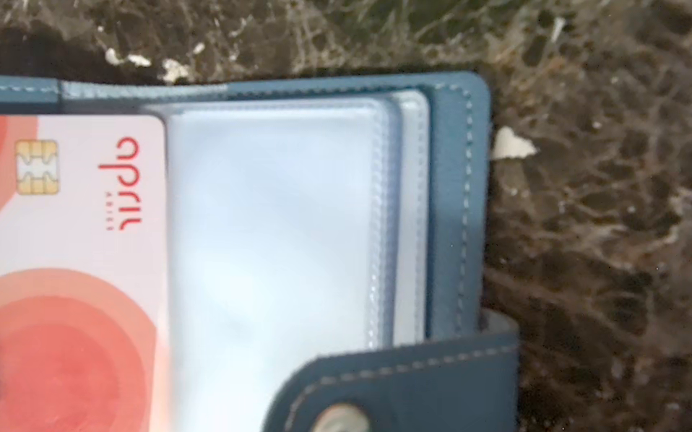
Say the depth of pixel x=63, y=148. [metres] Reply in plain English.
Pixel x=63, y=148 is at a depth of 0.11 m.
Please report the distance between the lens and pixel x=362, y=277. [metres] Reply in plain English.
Pixel x=362, y=277 lies at roughly 0.10 m from the camera.
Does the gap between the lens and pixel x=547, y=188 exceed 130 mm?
no
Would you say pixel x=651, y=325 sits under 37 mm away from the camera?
no
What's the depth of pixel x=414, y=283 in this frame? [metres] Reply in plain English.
The distance between the lens and pixel x=414, y=283 is 0.09 m.
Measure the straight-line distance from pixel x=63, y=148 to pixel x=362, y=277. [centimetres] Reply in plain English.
Going straight from pixel x=63, y=148 to pixel x=362, y=277 covers 7 cm.
